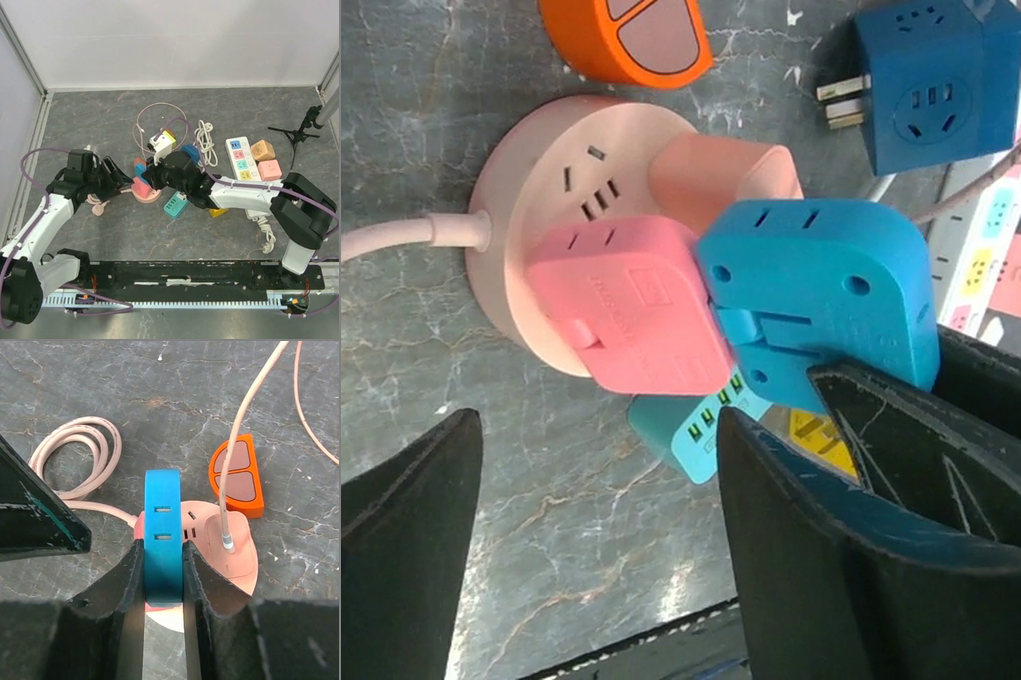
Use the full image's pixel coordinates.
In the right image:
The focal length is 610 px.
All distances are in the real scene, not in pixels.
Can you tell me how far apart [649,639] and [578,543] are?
0.415ft

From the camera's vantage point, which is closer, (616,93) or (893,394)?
(893,394)

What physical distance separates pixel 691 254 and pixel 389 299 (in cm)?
10.3

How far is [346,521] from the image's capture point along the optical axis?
74 mm

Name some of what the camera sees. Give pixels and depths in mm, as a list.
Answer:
- blue plug (825, 275): 147 mm
- round pink socket (525, 232): 188 mm
- pink adapter (632, 303): 177 mm

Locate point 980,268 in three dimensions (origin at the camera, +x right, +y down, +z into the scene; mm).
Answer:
(213, -51, 467)

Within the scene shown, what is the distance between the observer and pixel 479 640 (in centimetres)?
28.2

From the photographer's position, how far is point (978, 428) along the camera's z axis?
0.501ft

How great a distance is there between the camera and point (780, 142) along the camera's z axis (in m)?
0.306

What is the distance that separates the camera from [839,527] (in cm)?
7.9

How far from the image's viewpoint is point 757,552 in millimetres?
109

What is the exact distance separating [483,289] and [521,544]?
0.446 ft

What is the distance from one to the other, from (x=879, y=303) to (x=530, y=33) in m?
0.142

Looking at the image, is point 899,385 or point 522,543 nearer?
point 899,385

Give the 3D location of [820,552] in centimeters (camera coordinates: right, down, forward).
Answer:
(1.7, 2.6, 7.9)

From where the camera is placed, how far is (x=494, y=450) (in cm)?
24.8

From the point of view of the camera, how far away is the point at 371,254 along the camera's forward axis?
0.183 m

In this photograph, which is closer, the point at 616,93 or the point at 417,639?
the point at 417,639
